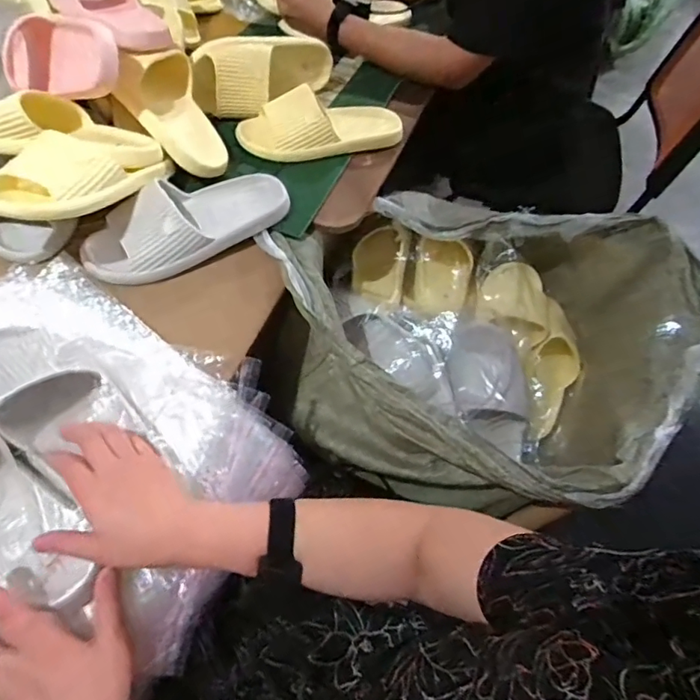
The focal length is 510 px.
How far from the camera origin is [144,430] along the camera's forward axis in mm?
510

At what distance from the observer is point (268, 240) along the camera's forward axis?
683 mm

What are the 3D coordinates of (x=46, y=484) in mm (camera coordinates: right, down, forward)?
(-276, 123, 466)

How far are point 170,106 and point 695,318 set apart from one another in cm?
81.4

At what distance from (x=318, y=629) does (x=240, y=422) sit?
217 mm

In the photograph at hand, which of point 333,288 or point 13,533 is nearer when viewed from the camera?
point 13,533

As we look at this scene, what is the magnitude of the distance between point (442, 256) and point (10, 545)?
738mm

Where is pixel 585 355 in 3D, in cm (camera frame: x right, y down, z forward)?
(43.7, 1.0, 94.8)

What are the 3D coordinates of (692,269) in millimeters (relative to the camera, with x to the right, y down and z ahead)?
(487, -114, 728)

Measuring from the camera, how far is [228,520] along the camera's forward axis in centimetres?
44.1

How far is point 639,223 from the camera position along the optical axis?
0.792 meters

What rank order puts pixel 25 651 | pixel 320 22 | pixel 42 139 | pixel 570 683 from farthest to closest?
pixel 320 22 > pixel 42 139 > pixel 25 651 > pixel 570 683

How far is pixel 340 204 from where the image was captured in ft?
2.467

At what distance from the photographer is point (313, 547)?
1.460 feet

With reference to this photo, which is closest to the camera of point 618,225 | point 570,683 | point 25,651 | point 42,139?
point 570,683

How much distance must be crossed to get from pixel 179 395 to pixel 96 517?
0.464 feet

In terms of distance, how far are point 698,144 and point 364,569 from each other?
1.321 meters

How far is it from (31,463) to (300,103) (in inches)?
23.85

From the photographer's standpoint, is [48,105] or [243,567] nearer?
[243,567]

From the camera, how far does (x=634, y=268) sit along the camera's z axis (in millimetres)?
812

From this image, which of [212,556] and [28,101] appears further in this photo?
[28,101]

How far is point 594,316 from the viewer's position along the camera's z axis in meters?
0.905

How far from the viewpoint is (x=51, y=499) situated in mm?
460
